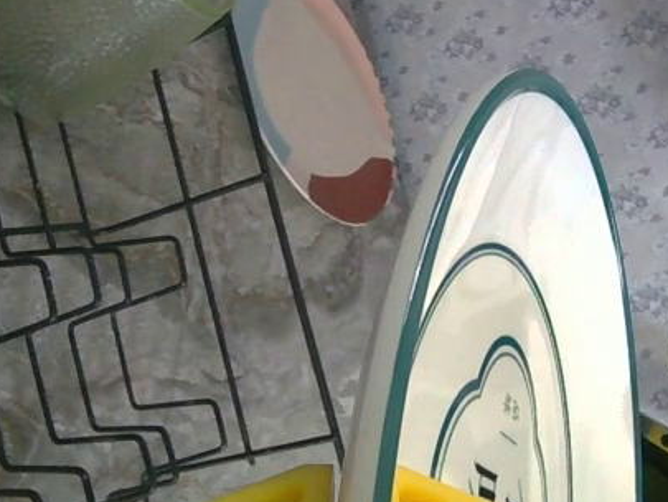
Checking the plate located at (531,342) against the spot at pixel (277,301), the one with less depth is the plate located at (531,342).
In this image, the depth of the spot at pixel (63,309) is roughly 34.9 centimetres.
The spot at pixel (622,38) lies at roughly 70.2 centimetres from the camera.
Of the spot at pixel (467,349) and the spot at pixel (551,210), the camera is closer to the spot at pixel (467,349).
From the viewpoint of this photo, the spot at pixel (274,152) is 52.1 centimetres away.
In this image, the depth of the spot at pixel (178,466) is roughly 38.8 centimetres.
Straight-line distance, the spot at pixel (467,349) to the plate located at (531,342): 3.8 centimetres.
